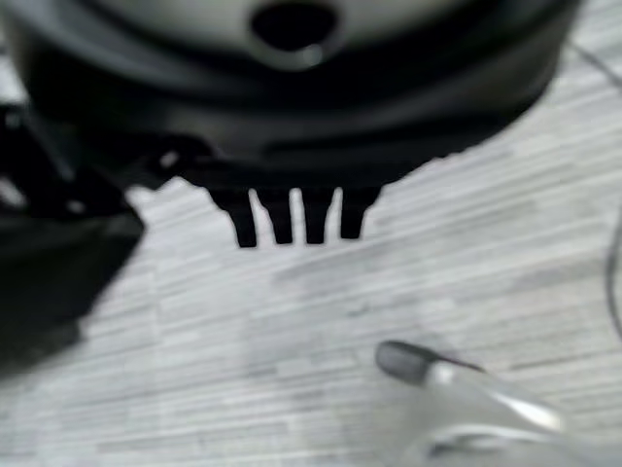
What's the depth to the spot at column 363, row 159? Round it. around 7 cm
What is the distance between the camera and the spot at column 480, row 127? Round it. around 6 cm
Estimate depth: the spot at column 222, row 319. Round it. around 72 cm
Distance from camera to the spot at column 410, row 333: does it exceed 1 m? no
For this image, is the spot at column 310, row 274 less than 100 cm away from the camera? yes
